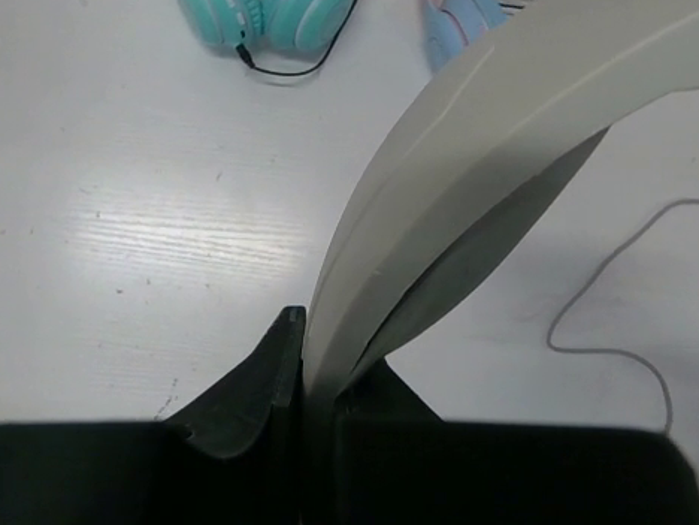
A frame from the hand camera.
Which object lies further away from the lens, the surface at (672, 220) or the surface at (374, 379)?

surface at (672, 220)

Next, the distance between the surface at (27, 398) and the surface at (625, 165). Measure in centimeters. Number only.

58.8

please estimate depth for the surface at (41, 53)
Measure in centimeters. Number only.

51.0

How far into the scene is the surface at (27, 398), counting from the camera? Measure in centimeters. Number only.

50.1

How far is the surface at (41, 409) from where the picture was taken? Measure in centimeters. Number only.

50.2

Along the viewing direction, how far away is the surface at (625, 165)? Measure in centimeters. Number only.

56.7

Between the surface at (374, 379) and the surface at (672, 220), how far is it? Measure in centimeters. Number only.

57.1

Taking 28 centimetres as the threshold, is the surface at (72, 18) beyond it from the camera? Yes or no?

yes

